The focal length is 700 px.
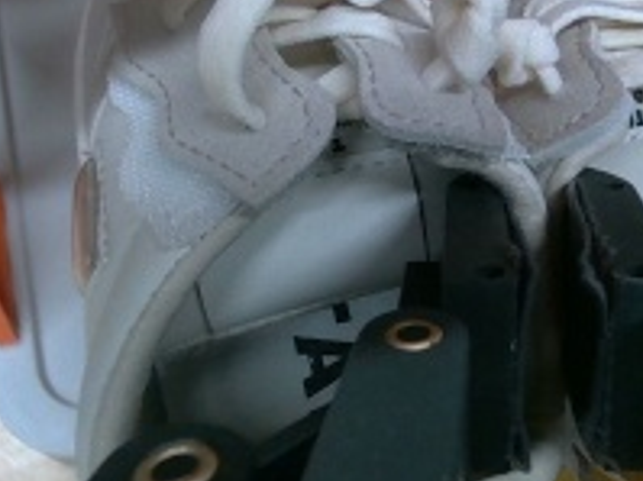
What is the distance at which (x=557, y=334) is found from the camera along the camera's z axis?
8.3 cm

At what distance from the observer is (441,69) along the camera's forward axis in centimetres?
8.6

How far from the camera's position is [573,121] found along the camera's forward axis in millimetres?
82

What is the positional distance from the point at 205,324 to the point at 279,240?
1.3 centimetres

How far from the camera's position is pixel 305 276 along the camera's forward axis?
0.293ft

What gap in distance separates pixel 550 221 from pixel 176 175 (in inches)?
1.78

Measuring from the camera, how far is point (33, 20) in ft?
0.694

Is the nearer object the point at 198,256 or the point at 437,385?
the point at 437,385

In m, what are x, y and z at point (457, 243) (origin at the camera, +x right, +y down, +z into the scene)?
(0.015, 0.000, 0.075)

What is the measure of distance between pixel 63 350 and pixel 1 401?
0.047ft

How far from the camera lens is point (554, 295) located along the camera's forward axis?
0.084m

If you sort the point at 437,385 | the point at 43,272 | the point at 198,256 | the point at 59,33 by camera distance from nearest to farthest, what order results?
the point at 437,385 → the point at 198,256 → the point at 43,272 → the point at 59,33

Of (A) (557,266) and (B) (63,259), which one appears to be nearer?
(A) (557,266)

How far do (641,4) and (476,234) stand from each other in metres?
0.045

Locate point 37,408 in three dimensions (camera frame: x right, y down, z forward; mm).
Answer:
(-57, 34, 162)

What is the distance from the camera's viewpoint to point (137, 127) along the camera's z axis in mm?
92

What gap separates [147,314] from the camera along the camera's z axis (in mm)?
83

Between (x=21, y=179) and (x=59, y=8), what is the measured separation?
2.23 inches

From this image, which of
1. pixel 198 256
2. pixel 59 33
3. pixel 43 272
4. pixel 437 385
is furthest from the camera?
pixel 59 33

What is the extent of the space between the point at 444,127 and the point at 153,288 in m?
0.037

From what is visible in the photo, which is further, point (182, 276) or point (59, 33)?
point (59, 33)

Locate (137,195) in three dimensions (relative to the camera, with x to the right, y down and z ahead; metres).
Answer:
(-0.021, -0.005, 0.087)

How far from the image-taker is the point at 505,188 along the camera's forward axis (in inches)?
3.24
